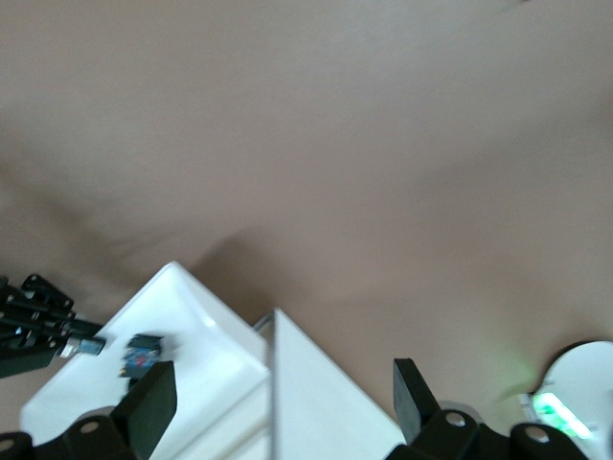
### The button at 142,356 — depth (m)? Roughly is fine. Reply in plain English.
The button at 142,356 lies at roughly 0.40 m from the camera.

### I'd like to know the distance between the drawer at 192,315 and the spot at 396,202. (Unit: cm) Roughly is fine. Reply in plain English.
In the real scene, the drawer at 192,315 and the spot at 396,202 are separated by 29 cm, point to point.

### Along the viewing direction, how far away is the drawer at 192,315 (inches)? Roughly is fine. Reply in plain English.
The drawer at 192,315 is at a depth of 17 in.

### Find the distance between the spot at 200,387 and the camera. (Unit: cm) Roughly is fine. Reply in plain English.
From where the picture was taken, the spot at 200,387 is about 45 cm away.

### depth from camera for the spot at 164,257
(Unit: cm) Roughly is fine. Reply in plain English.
The camera is separated from the spot at 164,257 by 49 cm.

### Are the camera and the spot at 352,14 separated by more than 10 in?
Yes.

